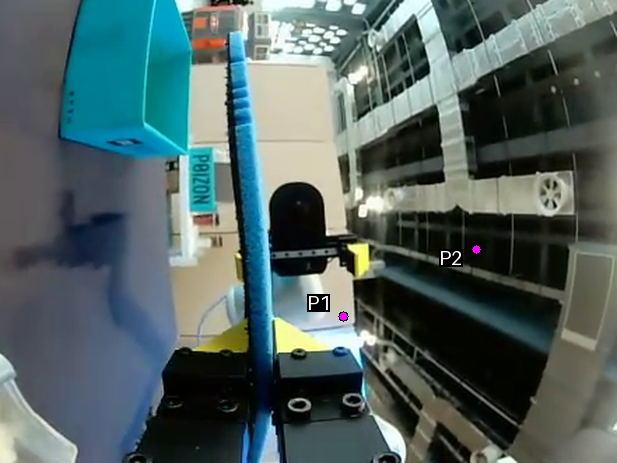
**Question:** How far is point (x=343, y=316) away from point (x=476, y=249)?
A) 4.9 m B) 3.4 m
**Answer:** B

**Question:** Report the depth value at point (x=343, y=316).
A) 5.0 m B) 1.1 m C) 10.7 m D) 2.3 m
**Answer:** D

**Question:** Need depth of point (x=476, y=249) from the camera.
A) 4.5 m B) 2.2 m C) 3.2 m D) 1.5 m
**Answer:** A

